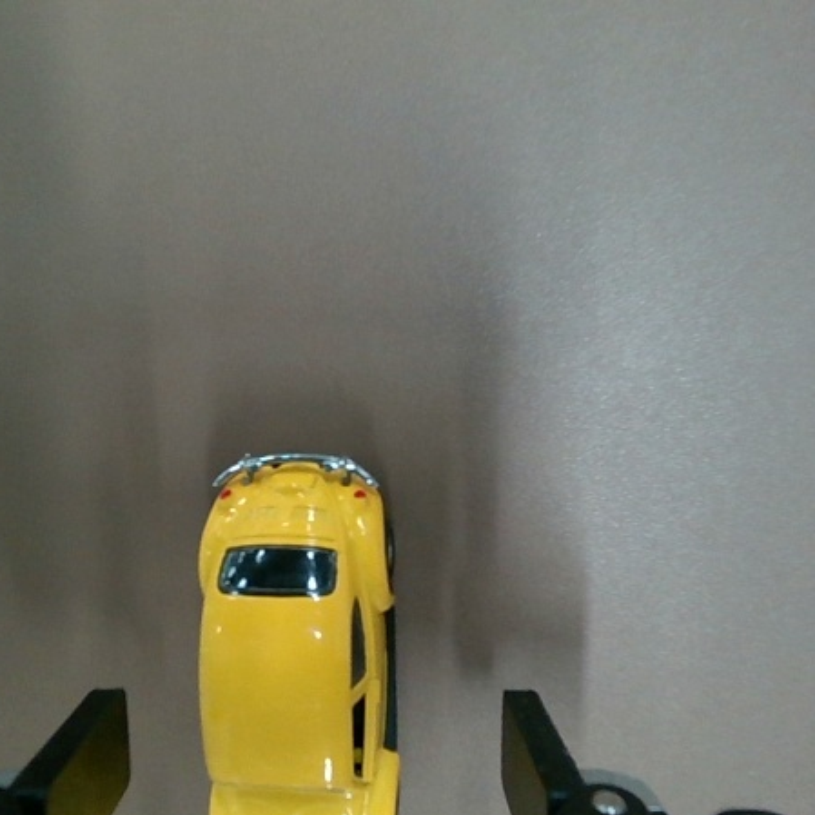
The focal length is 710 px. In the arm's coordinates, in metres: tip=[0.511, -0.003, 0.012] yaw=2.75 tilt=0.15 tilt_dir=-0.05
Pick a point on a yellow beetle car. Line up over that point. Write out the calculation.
Yellow beetle car: pixel (300, 721)
Going straight down, the gripper lands at: (315, 709)
Error right in the image ~ 0.000 m
Error up in the image ~ 0.005 m
Image right, in the arm's axes = (cos(yaw), sin(yaw)) = (cos(2.75), sin(2.75)) = (-0.924, 0.382)
Image up, in the arm's axes = (-sin(yaw), cos(yaw)) = (-0.382, -0.924)
Move = error right * image right + error up * image up = 0.000 * (-0.924, 0.382) + 0.005 * (-0.382, -0.924) = (-0.002, -0.005) m
New position = tip + move = (0.511, -0.003) + (-0.002, -0.005) = (0.509, -0.008) m
Distance to move = sqrt((-0.002)**2 + (-0.005)**2) = 0.005 m
Lined up before the move (within 0.02 m)? 0.005 < 0.02, so yes
